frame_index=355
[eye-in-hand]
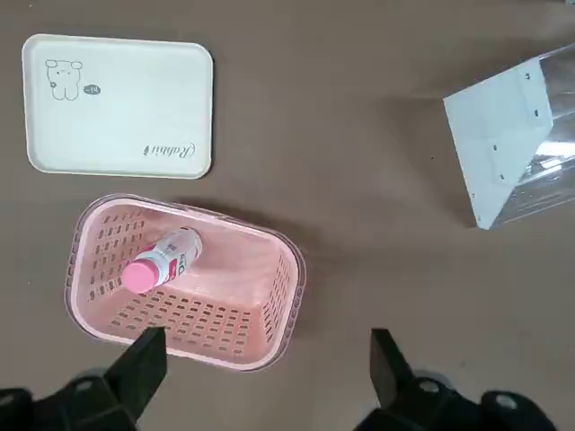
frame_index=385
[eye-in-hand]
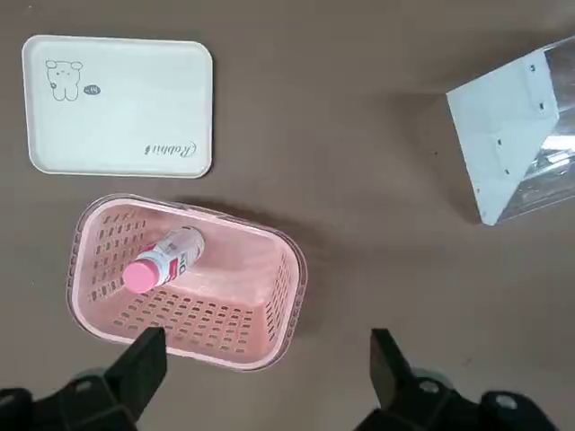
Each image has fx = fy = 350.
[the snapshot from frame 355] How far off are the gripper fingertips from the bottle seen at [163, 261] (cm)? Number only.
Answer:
32.0
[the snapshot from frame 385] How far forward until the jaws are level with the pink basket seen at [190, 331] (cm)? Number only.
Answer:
33.6
